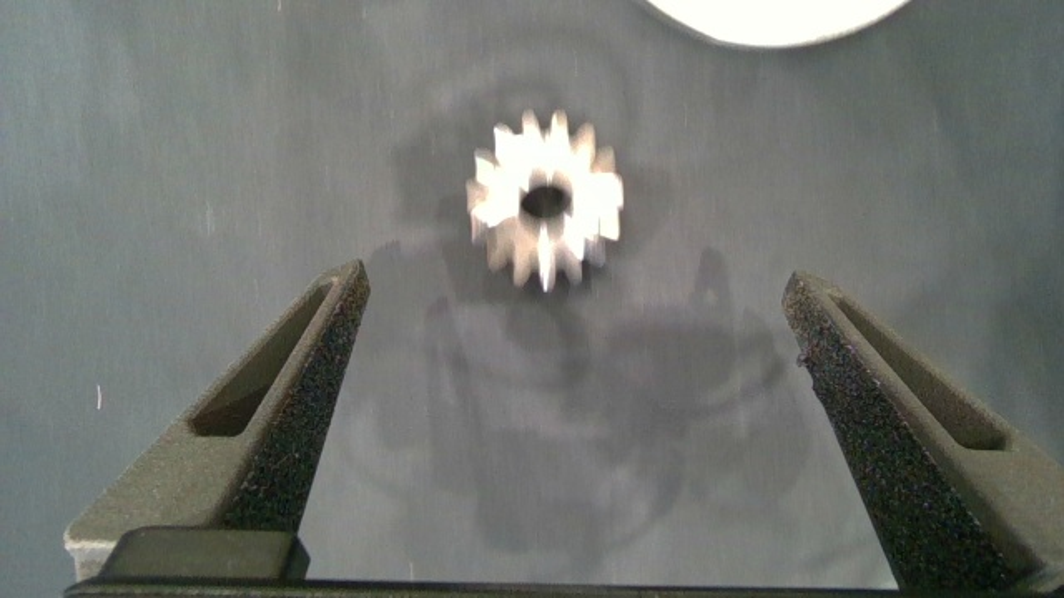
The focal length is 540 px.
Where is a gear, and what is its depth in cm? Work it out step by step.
Pixel: (544, 191)
Edge pixels: (545, 132), (545, 291)
Size in the image = 291 - 132 = 159 px
Actual size ≈ 4.2 cm
Distance = focal length * actual size / size in the image = 540 * 4.2 / 159 = 14.3 cm
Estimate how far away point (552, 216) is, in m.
0.146
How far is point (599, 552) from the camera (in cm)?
20.6
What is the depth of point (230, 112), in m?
0.152
